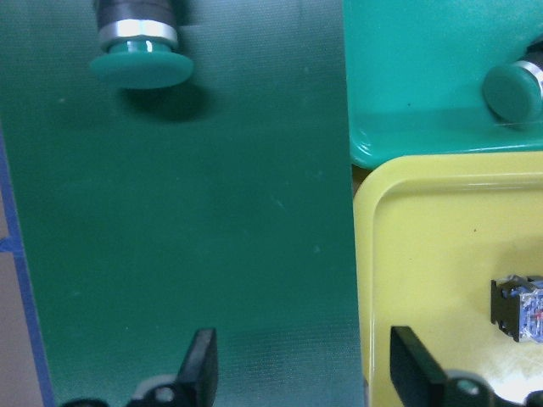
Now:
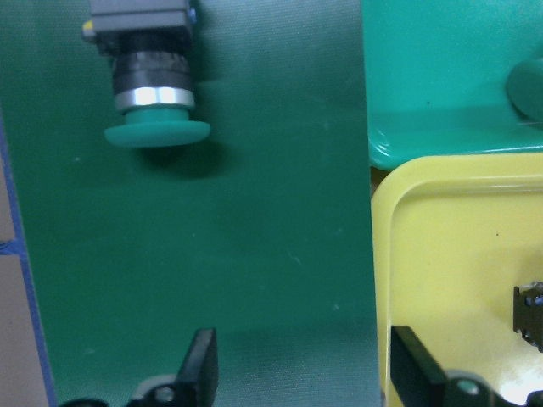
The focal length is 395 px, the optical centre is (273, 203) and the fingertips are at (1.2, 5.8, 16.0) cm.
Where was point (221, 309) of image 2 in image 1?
[215, 303]
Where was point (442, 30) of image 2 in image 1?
[422, 35]
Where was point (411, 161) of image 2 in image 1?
[393, 160]
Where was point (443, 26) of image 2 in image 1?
[423, 31]
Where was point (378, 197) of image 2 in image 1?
[360, 195]
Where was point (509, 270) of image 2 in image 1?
[487, 265]
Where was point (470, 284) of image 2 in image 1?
[450, 278]
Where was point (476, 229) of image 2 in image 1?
[455, 225]
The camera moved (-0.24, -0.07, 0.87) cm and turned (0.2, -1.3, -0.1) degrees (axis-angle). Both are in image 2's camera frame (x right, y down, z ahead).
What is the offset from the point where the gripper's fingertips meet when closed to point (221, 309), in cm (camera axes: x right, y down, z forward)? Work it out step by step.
In image 1: (215, 303)
Lens distortion: small
With the camera's turn undone = (215, 303) rotated by (-0.2, 1.3, 0.1) degrees = (224, 304)
Shift in y = 304 - 309 = -5 px, too small to triangulate
Depth by eye: about 17.8 cm
Right of the camera = (x - centre x) * depth / focal length = (221 - 273) * 17.8 / 395 = -2.3 cm
Down from the camera = (y - centre y) * depth / focal length = (309 - 203) * 17.8 / 395 = 4.8 cm
Offset = (right, down, depth) - fingertips = (-2.3, 4.8, 17.8) - (1.2, 5.8, 16.0) = (-3.5, -1.0, 1.8) cm
Would closing now pinch that exact spot? no
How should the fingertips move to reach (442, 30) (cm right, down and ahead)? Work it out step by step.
In image 1: (422, 35)
Lens distortion: small
With the camera's turn undone = (422, 35) rotated by (-0.2, 1.3, 0.1) degrees = (432, 35)
Shift in x = 432 - 442 = -10 px
Pixels from centre = 432 - 273 = 159 px
Depth = (focal length * move right - pixels from centre * move ahead) / shift = (395 * (-0.24) - 159 * 0.87) / (-10) = (-94.8 - 138.33) / (-10) = -233.13 / (-10) = 23.3 cm
Right of the camera = (x - centre x) * depth / focal length = (442 - 273) * 23.3 / 395 = 10.0 cm
Down from the camera = (y - centre y) * depth / focal length = (30 - 203) * 23.3 / 395 = -10.2 cm
Offset = (right, down, depth) - fingertips = (10.0, -10.2, 23.3) - (1.2, 5.8, 16.0) = (8.8, -16.0, 7.3) cm
Would closing now pinch that exact spot? no
